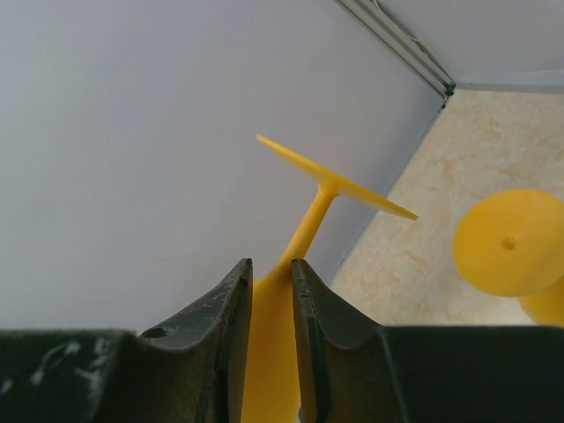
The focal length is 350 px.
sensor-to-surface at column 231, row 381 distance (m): 0.082
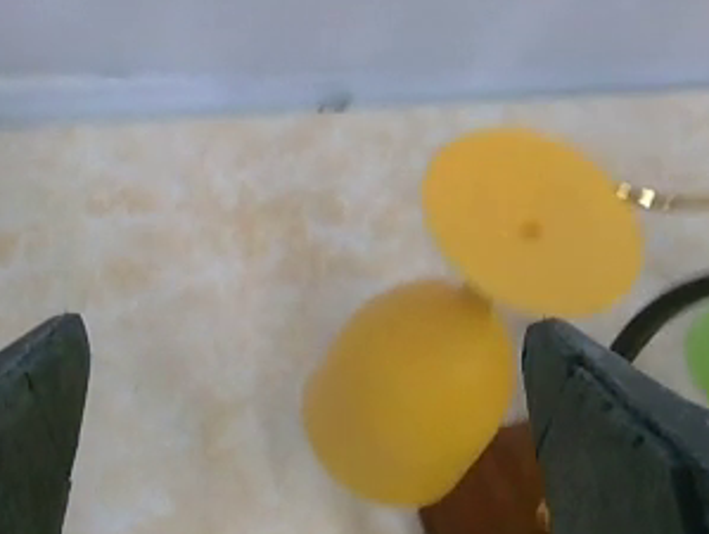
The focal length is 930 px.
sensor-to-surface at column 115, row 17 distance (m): 0.570
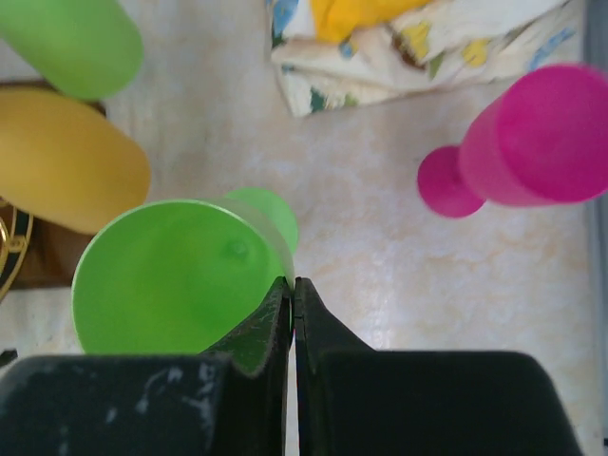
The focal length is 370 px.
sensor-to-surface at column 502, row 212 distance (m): 0.376
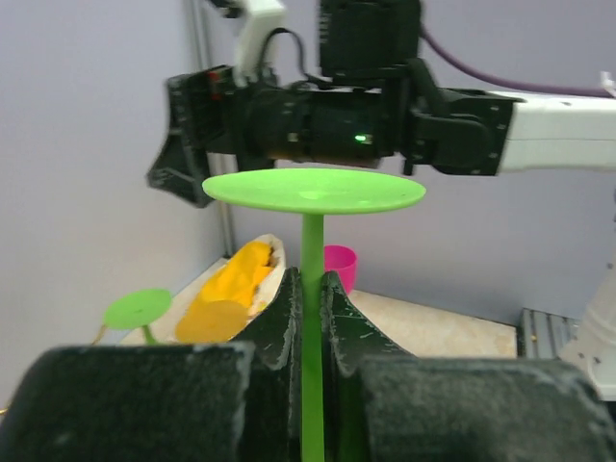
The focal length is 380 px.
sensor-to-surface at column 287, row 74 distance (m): 0.767
